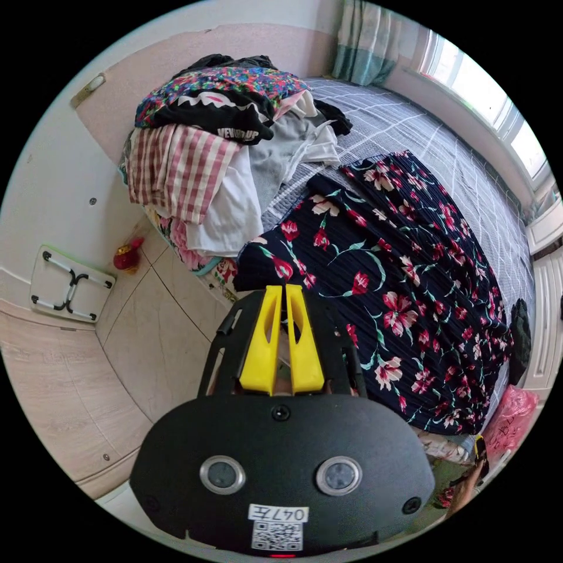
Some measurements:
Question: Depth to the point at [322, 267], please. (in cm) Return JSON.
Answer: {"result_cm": 29.8}

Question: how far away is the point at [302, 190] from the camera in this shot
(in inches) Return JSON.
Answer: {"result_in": 13.3}

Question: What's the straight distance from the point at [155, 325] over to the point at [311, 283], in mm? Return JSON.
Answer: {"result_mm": 986}

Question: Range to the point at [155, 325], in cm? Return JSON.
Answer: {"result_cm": 79.1}

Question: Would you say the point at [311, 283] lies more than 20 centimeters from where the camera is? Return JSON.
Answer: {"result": true}

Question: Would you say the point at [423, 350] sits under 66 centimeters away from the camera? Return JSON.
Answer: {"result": true}

